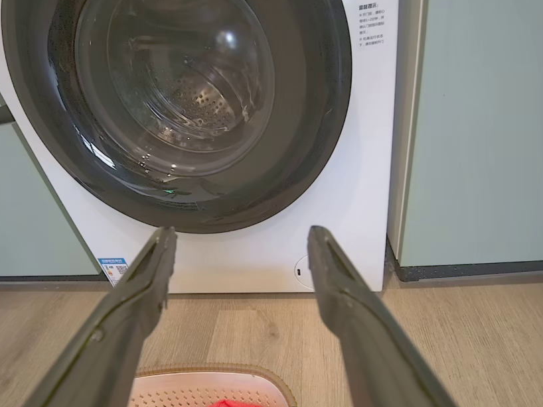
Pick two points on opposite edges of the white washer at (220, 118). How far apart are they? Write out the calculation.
Physical size ≈ 61.6 cm
Opposite edges: (15, 118), (392, 118)
Apparent size = 392 - 15 = 377 px
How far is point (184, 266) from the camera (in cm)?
70.1
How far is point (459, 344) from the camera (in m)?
0.563
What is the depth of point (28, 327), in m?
0.807
